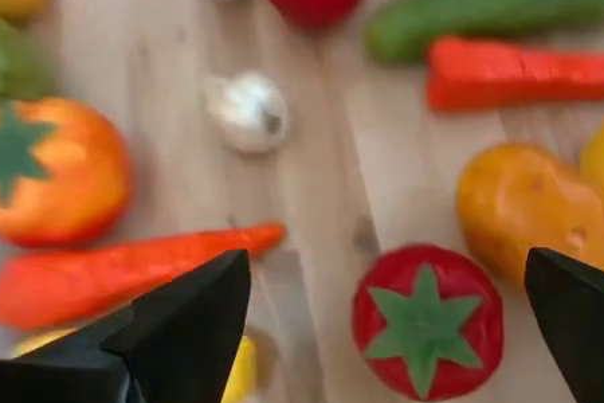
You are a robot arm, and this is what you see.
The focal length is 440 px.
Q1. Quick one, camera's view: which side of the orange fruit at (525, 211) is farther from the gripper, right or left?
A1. right

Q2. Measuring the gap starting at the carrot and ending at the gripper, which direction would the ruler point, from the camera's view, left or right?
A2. right

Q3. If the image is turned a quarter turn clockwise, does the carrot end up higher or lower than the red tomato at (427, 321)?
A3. higher

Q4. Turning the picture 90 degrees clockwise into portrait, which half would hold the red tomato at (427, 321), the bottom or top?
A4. bottom

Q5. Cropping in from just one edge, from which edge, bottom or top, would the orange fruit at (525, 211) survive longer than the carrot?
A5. bottom

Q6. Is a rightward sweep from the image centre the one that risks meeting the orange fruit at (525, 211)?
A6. yes

